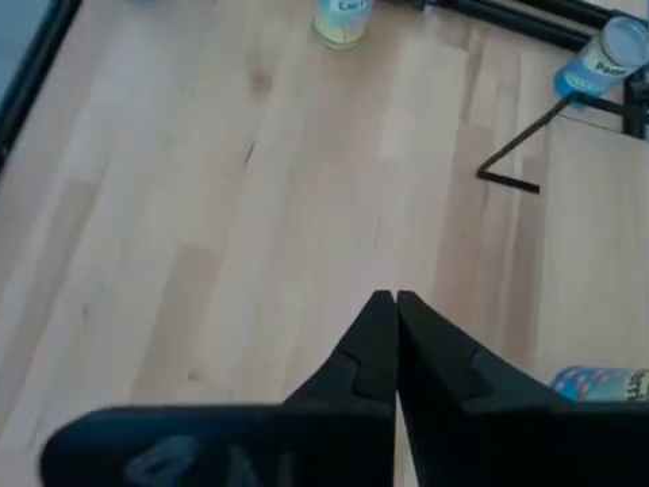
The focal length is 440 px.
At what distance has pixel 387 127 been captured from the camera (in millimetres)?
538

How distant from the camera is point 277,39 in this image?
54.8 cm

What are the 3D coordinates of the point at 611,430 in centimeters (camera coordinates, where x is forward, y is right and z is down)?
(3.2, 2.2, 1.4)

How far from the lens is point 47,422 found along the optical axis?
1.358 ft

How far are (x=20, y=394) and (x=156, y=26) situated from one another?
422mm

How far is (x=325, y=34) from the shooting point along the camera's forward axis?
21.52 inches

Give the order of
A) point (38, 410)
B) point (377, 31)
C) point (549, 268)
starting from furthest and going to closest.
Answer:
point (377, 31) > point (38, 410) > point (549, 268)

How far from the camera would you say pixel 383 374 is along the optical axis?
0.212ft

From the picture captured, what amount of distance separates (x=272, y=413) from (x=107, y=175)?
1.658ft

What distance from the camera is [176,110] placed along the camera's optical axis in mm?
506

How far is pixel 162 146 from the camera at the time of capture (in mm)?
493

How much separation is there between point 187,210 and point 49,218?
135 mm

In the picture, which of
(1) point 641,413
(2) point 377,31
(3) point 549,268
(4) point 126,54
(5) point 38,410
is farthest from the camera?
(2) point 377,31

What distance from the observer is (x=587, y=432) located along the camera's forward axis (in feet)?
0.110

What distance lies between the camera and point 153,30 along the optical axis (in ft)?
1.732

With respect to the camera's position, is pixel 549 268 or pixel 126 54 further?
pixel 126 54

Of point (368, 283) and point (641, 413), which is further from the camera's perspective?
point (368, 283)

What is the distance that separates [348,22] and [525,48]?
274mm

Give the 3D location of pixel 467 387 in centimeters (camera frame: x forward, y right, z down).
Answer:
(6.1, 2.0, 2.0)

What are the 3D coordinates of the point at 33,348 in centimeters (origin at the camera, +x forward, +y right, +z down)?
(42.8, -27.6, 9.9)

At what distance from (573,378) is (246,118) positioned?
16.62 inches

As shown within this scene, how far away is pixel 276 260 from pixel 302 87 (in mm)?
219

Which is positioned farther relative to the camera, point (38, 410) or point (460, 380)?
point (38, 410)
